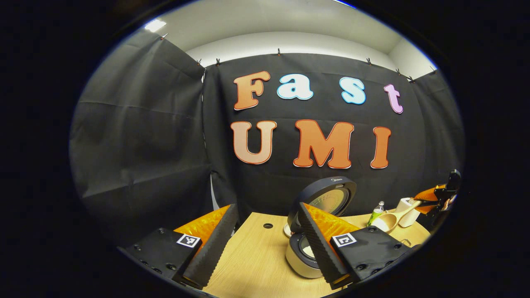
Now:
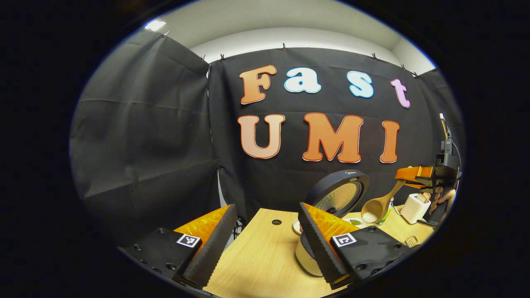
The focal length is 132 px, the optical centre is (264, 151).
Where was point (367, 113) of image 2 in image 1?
[358, 119]
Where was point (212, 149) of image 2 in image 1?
[205, 154]
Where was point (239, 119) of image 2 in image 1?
[232, 125]
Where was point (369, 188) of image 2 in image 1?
[356, 194]
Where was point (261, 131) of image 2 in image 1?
[253, 137]
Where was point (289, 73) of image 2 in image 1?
[282, 80]
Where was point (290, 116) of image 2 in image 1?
[281, 122]
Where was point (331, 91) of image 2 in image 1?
[323, 97]
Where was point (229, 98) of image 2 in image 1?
[223, 103]
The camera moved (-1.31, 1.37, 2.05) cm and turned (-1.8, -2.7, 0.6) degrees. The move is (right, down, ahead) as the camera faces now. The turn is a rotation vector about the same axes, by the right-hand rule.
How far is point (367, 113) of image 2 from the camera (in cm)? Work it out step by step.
In image 1: (358, 119)
Lens distortion: too large to triangulate
Estimated depth: about 61.2 cm
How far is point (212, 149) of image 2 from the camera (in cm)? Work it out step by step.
In image 1: (205, 154)
Lens distortion: small
Without the rotation = (205, 154) rotated by (1.8, 2.7, -0.6) degrees = (212, 150)
Disparity in y = 150 - 149 = 1 px, too small to triangulate
Estimated depth: about 100.8 cm
